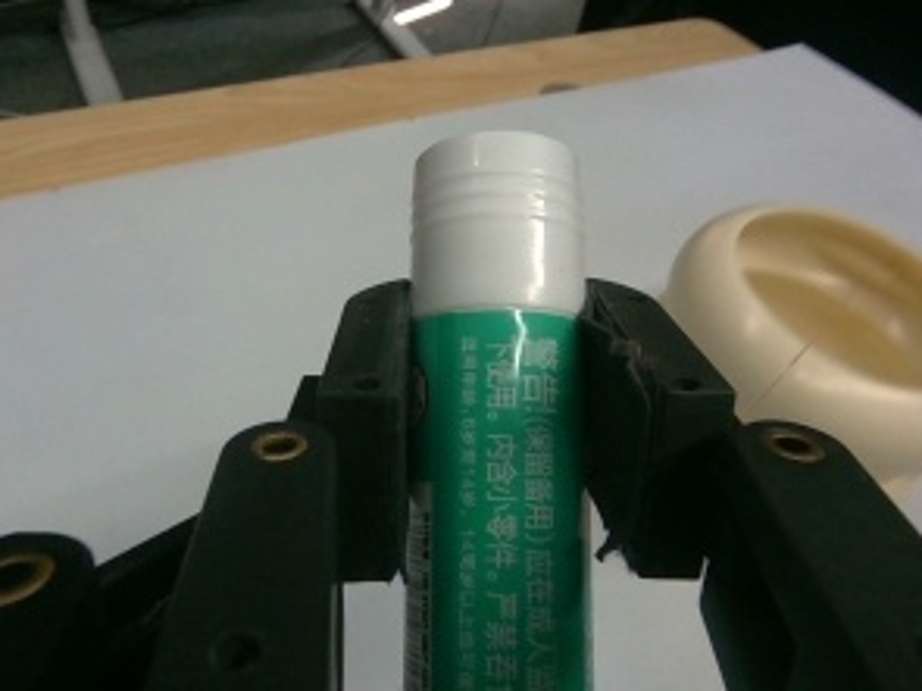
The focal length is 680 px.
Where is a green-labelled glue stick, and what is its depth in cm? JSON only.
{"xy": [498, 529], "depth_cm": 8.6}
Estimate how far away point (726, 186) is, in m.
0.421
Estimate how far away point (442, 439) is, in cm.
9.0
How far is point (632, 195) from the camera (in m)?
0.397
